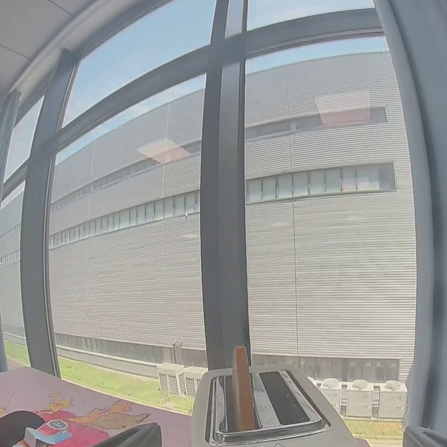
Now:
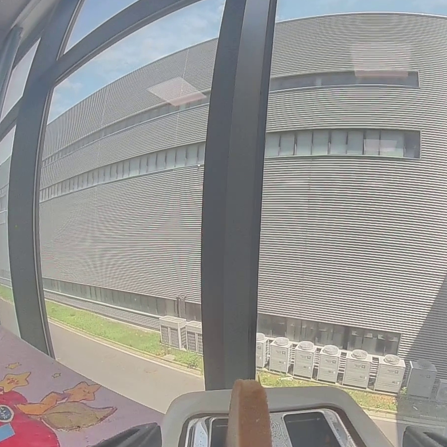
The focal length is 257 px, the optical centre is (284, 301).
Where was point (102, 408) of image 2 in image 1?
[139, 415]
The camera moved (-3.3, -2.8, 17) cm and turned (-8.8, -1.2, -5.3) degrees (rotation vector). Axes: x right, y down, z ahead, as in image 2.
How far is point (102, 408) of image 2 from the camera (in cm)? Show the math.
Match in image 1: (139, 415)
Lens distortion: too large to triangulate
Depth by eye ~ 33.5 cm
